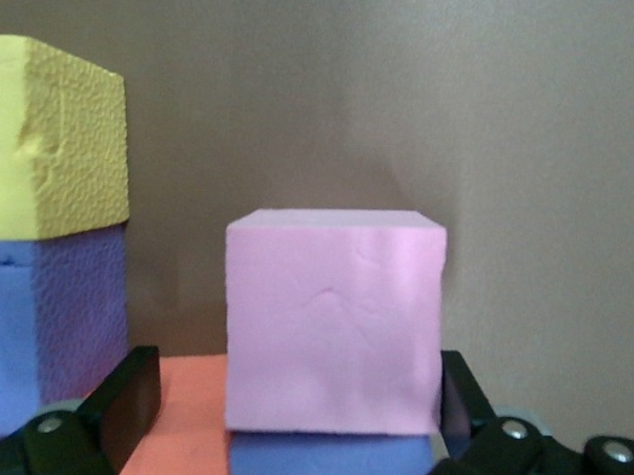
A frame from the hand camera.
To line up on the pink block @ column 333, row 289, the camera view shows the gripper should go up.
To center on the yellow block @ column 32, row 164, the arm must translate left.
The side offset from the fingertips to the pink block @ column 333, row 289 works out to 1.2 centimeters to the right.
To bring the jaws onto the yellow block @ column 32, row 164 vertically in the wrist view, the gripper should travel 7.4 centimeters up.
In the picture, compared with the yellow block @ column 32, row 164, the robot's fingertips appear lower.
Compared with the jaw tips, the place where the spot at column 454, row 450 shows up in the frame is lower.
